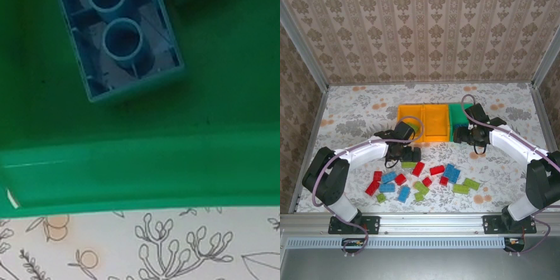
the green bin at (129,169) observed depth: 14 cm.
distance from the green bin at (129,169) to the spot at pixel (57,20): 8 cm.
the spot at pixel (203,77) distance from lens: 18 cm.
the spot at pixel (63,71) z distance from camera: 18 cm.
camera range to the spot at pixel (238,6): 18 cm.
